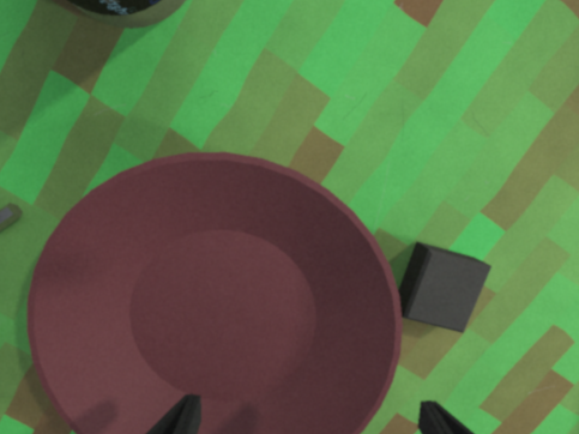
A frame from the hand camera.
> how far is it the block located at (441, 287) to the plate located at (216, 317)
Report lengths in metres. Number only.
0.106
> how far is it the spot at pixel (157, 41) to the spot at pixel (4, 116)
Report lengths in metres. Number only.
0.075
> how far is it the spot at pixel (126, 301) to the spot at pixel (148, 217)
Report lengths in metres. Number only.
0.046
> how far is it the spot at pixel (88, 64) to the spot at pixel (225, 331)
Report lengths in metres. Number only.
0.134
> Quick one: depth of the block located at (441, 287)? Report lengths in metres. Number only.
0.162
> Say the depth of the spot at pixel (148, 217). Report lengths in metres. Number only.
0.155
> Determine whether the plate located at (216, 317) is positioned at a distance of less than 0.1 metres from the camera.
Nope
